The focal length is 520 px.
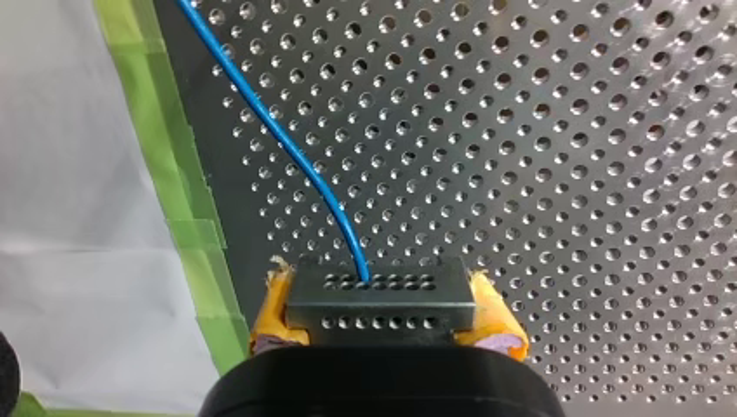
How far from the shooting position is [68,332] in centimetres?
49.5

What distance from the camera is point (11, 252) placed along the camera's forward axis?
1.510 feet

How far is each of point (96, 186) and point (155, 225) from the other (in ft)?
0.170

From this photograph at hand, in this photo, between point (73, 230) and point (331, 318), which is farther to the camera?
point (73, 230)

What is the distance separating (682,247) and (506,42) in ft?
0.560

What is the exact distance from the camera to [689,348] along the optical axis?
361mm

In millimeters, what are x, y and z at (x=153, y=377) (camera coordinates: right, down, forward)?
(-206, 147, 498)

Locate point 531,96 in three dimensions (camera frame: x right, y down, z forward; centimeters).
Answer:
(9.1, -7.2, 29.7)

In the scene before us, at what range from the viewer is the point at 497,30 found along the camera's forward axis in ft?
0.928

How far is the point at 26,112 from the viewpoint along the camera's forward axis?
1.238 ft

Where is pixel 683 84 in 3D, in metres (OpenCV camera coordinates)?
(0.166, -0.074, 0.279)

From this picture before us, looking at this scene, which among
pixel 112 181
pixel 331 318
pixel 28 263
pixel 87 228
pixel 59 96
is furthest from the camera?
pixel 28 263

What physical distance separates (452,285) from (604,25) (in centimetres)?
21.6

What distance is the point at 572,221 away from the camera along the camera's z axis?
33.0 cm

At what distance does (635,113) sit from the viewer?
0.295m

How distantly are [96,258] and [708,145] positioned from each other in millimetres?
447

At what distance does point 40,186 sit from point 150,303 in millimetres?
125

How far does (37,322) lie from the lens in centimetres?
49.9

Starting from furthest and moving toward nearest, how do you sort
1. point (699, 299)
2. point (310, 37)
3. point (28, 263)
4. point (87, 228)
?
point (28, 263) → point (87, 228) → point (699, 299) → point (310, 37)

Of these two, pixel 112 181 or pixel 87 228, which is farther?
pixel 87 228

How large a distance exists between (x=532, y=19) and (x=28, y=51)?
1.060 feet

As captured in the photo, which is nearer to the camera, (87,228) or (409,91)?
(409,91)

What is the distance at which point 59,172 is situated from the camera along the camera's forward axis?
1.312 ft
